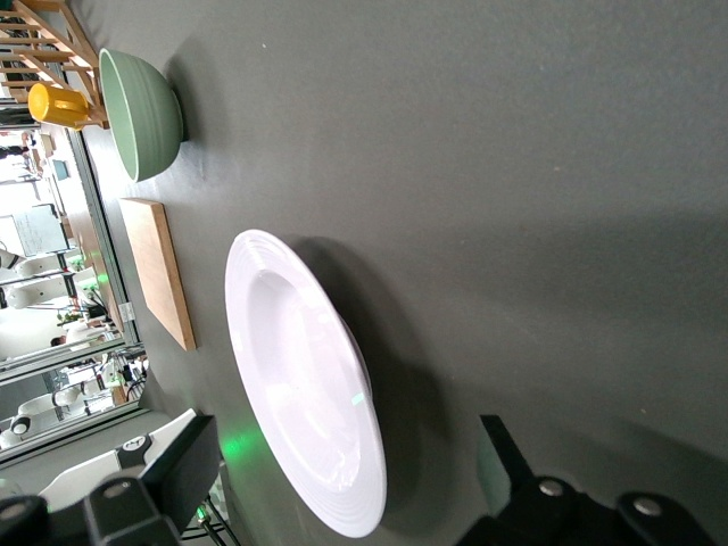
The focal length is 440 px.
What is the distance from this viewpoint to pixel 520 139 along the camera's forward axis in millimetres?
158

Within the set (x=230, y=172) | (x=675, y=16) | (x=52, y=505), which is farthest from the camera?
(x=52, y=505)

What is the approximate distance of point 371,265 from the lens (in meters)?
0.251

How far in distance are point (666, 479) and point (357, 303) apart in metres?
0.173

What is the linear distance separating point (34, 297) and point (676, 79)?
2.737 m

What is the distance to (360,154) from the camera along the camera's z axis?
0.767 feet

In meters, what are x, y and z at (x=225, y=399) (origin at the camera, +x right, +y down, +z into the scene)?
(-0.203, 0.179, 0.629)

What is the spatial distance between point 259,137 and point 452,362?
21.7 cm

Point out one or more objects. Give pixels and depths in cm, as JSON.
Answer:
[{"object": "plate", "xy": [302, 377], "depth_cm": 34.6}]

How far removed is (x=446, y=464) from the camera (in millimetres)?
242

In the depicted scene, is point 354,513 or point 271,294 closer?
point 354,513

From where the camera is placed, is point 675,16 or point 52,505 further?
point 52,505

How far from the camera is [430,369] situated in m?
0.232

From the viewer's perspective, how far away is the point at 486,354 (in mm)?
197

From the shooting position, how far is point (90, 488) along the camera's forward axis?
703 millimetres

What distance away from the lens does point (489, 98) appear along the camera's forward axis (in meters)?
0.164

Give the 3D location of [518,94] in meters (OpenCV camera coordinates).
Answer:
(0.053, -0.064, 0.155)

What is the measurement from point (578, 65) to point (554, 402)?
12.3 centimetres
